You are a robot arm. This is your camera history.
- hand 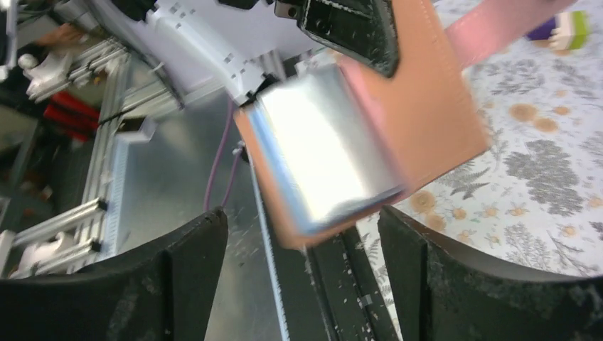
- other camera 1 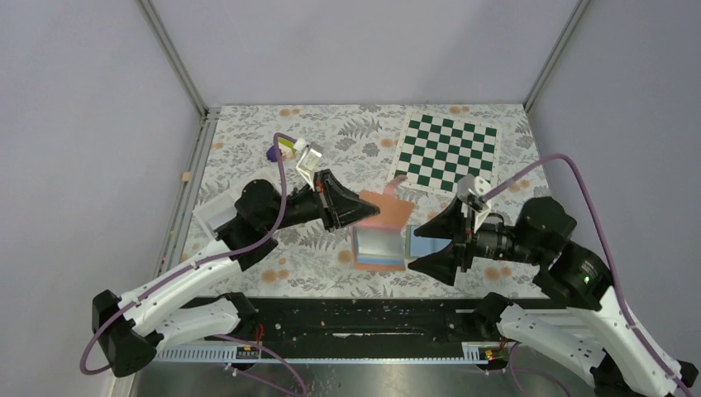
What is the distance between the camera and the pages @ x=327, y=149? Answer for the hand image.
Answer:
18.6 cm
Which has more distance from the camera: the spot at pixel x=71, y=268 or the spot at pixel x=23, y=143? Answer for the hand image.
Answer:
the spot at pixel x=23, y=143
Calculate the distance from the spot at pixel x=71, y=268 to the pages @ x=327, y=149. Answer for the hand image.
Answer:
74.7 cm
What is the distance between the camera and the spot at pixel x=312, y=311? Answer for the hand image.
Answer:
46.3 cm
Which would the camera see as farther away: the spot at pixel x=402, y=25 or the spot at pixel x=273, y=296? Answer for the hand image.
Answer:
the spot at pixel x=273, y=296
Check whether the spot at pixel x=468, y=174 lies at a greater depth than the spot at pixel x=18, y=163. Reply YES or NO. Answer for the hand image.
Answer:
NO
